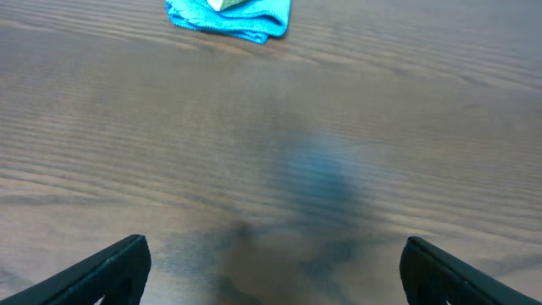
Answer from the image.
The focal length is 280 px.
What depth would a depth sensor at the camera report for the surface at (331, 80)? Use a full sentence. From where the picture was taken, the surface at (331, 80) is about 0.297 meters away.
closer one? the surface at (461, 208) / the surface at (102, 264)
Use a full sentence. The nearer to the camera, of the surface at (461, 208) and the surface at (102, 264), is the surface at (102, 264).
Can you tell how far the surface at (292, 264) is from the camera? Use a full sentence. From where the picture was taken, the surface at (292, 264) is about 0.200 meters away.
What is the depth value of the surface at (304, 82)? Tell me briefly. The depth of the surface at (304, 82) is 0.292 meters.
